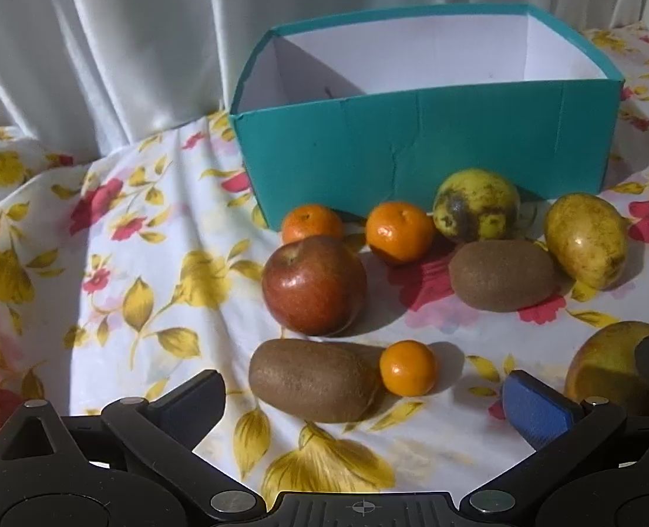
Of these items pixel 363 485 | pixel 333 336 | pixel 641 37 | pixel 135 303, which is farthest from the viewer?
pixel 641 37

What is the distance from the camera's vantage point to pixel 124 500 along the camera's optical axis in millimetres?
58

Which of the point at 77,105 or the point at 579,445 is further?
the point at 77,105

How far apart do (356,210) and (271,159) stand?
7.6 cm

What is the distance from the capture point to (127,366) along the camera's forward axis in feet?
0.96

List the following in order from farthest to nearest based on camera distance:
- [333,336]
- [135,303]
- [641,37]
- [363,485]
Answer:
[641,37] → [135,303] → [333,336] → [363,485]

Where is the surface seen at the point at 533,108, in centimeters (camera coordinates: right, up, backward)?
(13.9, 10.5, -25.9)

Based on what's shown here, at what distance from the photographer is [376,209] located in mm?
300

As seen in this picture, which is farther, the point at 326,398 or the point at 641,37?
the point at 641,37

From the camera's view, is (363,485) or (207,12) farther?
(207,12)

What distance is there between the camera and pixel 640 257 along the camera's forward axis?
26.3 cm

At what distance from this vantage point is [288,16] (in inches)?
18.48

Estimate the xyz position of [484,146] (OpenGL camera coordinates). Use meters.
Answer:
(0.110, 0.082, -0.284)

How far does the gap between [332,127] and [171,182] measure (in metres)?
0.22

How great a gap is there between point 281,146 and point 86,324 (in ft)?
0.72

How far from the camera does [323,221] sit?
30.6 cm

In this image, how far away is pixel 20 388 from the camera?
0.946 ft

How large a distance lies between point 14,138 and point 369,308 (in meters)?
0.50

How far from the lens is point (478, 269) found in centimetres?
24.7

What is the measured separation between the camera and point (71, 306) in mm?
348

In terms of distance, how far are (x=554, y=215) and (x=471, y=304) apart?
0.269 ft

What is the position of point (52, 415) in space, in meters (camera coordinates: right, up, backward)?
(-0.062, -0.034, -0.081)

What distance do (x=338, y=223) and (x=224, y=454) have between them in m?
0.17
